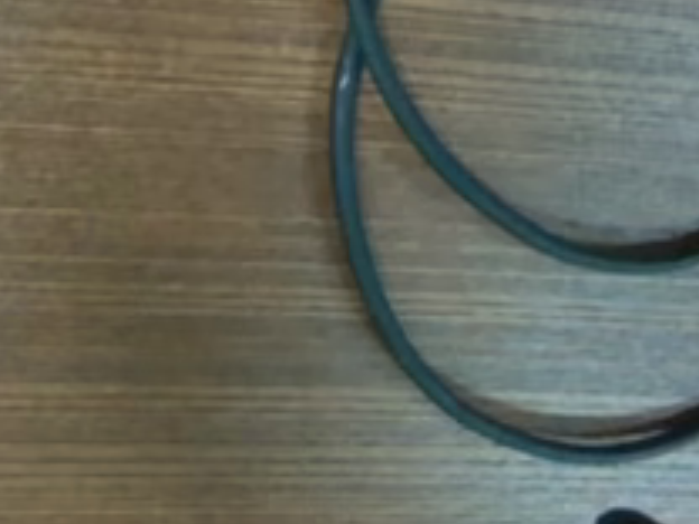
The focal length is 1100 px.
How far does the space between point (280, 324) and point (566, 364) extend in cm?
6.0

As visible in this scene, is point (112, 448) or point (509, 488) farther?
point (509, 488)

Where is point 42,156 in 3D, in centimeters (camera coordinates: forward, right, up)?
(18.2, -5.3, 1.8)

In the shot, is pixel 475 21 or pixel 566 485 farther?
pixel 566 485

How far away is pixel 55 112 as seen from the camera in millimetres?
180

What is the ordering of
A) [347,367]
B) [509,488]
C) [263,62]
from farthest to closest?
[509,488], [347,367], [263,62]

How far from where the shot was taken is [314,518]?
0.224 m

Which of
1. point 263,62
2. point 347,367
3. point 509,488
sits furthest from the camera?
point 509,488

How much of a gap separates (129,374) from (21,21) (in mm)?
68

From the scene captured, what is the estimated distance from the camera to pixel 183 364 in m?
0.204

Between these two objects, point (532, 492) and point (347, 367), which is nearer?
point (347, 367)

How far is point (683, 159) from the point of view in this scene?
22.4cm

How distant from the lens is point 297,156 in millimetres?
198

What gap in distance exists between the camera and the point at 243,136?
0.633 ft

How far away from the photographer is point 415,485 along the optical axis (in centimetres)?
22.8

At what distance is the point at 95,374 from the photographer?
0.651 ft

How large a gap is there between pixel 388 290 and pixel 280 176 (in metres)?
0.032

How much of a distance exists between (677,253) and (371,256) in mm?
62

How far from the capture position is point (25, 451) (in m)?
0.199

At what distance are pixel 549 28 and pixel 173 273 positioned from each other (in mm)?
82

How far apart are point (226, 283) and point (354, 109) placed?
1.54 inches

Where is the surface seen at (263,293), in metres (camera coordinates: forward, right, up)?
(0.204, -0.016, -0.006)

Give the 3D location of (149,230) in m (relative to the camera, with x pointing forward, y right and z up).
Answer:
(0.193, -0.036, 0.006)
